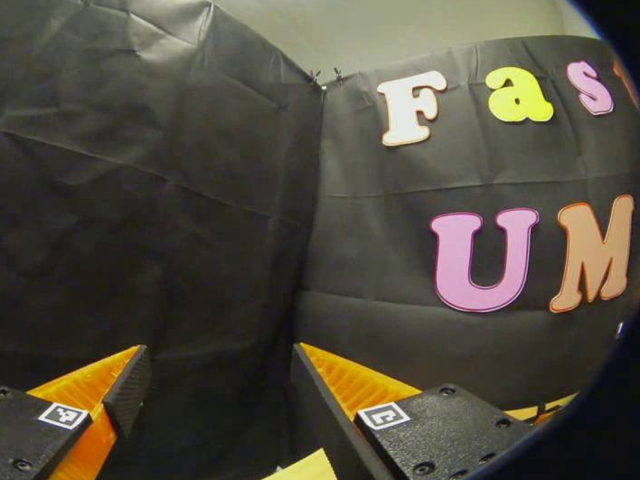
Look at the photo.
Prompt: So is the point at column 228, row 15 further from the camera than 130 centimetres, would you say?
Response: No

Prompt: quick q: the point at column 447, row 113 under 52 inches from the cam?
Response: Yes

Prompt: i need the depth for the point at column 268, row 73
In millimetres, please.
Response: 774 millimetres

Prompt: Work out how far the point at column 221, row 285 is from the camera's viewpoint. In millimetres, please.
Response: 630 millimetres

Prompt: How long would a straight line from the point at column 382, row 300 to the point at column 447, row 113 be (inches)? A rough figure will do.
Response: 26 inches

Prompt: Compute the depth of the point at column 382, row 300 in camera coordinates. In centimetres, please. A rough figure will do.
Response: 80 centimetres

